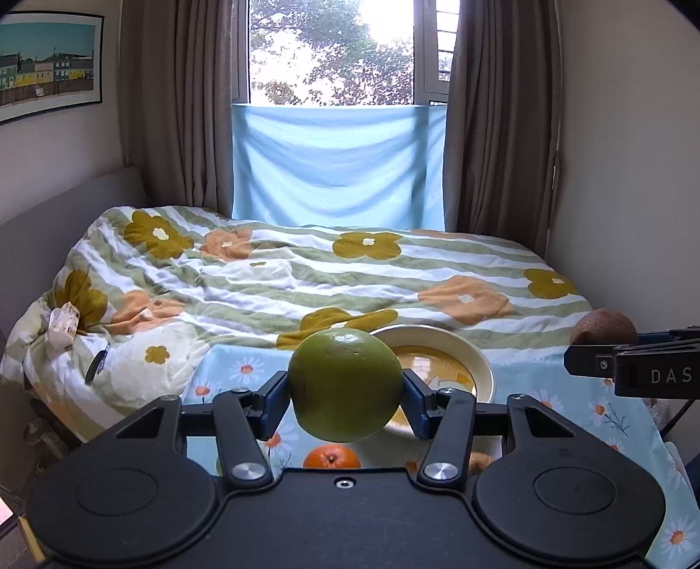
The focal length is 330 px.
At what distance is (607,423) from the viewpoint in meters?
0.324

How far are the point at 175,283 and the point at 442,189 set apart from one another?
1295 millimetres

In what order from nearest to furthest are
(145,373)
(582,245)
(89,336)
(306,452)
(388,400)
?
(388,400)
(306,452)
(145,373)
(89,336)
(582,245)

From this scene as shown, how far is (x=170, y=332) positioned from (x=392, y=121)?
4.436 feet

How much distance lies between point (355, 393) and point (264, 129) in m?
1.685

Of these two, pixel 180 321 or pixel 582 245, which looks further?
pixel 582 245

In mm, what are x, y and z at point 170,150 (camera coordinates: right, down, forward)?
(-876, -770, 1341)

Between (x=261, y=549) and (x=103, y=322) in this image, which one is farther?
(x=103, y=322)

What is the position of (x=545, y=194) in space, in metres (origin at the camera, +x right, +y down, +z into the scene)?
(0.950, -0.515, 1.267)

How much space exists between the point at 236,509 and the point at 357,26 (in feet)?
5.934

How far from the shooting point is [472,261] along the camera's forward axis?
115.1cm

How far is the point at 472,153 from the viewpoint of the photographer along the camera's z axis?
4.364 ft

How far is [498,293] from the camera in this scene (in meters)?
0.944

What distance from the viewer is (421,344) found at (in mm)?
477

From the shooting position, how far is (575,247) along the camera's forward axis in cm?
113.0

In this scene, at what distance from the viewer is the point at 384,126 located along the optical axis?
1429 mm

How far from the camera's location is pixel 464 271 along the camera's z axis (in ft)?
3.563

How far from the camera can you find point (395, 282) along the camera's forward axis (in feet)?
3.376

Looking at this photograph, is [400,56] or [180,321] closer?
[180,321]

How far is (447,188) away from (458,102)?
1.421 feet

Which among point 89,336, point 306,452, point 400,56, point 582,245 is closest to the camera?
point 306,452

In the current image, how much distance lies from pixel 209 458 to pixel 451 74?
1585mm

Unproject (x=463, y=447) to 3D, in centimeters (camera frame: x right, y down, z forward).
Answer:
(2.9, 3.5, 7.0)
